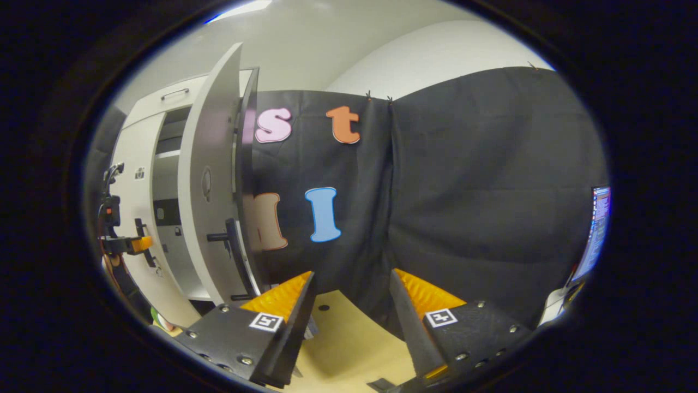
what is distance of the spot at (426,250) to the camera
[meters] approx. 0.761 m
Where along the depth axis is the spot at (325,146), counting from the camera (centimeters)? approx. 81.6 cm
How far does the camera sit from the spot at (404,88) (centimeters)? approx. 86.3 cm
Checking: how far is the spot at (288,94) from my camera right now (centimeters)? approx. 72.0 cm
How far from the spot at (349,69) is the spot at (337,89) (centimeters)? approx. 32.8 cm
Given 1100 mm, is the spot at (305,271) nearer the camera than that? yes
